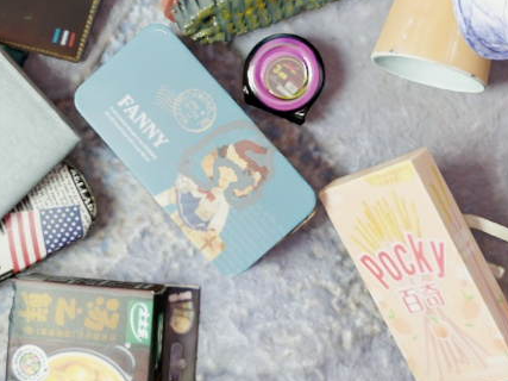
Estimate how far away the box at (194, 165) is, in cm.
75.1
